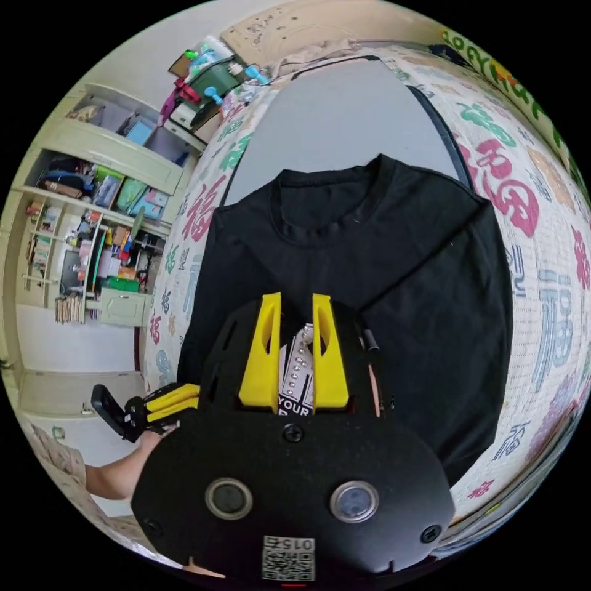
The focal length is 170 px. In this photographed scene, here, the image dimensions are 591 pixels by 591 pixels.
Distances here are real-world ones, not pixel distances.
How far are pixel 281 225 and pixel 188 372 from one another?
1.656 feet

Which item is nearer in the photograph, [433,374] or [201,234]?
[433,374]

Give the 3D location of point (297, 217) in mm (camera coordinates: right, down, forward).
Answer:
(2, -186, 345)

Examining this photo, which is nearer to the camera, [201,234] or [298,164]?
[298,164]

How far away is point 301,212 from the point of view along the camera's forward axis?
34.1 centimetres

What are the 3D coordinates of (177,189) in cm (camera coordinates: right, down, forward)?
(-228.8, -221.0, 245.4)

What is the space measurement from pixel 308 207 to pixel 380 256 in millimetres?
182

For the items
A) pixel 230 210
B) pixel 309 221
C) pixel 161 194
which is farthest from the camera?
pixel 161 194

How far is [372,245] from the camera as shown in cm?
26.4

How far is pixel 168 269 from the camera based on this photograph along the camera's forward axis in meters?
0.736

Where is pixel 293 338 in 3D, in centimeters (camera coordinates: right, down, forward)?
(-0.4, 6.4, 31.5)

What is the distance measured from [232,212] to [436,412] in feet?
2.185

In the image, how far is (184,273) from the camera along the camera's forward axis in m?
0.615

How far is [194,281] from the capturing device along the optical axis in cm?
55.9

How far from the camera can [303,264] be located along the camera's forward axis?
32.7cm

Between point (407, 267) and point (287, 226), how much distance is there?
9.90 inches

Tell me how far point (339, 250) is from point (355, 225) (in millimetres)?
54

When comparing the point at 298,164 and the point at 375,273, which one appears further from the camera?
the point at 298,164

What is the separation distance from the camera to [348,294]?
279 millimetres

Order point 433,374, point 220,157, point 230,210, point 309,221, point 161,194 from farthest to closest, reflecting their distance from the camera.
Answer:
point 161,194, point 220,157, point 230,210, point 309,221, point 433,374

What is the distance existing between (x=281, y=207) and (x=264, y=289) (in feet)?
0.648

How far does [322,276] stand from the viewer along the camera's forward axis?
0.304m

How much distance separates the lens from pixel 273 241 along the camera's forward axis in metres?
0.369
